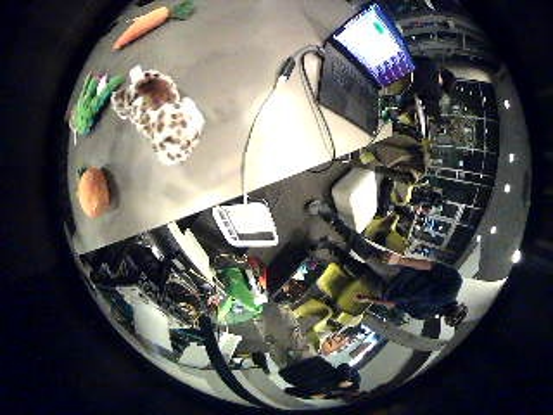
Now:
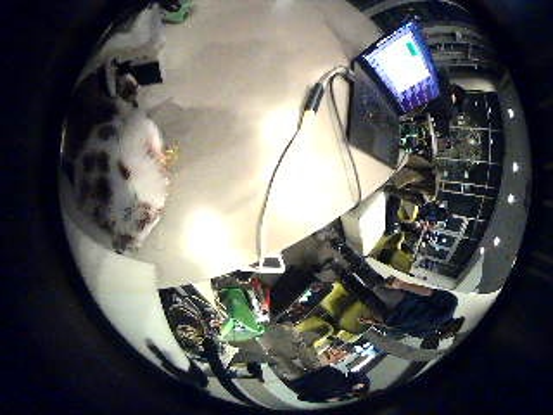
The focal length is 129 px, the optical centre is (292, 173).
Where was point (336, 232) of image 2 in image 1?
[328, 207]
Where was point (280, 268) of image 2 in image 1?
[274, 241]
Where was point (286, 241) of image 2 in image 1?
[266, 179]
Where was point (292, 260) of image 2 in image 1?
[288, 236]
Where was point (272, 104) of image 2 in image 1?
[253, 73]
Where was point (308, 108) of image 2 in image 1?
[280, 74]
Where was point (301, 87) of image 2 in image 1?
[276, 61]
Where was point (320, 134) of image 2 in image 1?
[293, 95]
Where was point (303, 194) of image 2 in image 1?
[279, 140]
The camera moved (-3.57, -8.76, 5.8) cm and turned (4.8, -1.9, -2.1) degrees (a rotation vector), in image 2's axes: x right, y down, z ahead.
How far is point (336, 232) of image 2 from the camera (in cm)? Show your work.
In image 1: (328, 207)
Lens distortion: too large to triangulate
Depth by eye ≈ 128.3 cm
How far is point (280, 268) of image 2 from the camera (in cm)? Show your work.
In image 1: (274, 241)
Lens distortion: too large to triangulate
Depth by eye ≈ 65.7 cm
